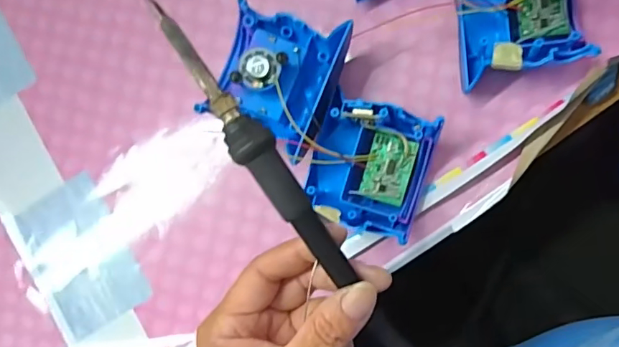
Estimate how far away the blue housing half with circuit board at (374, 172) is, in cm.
32.5
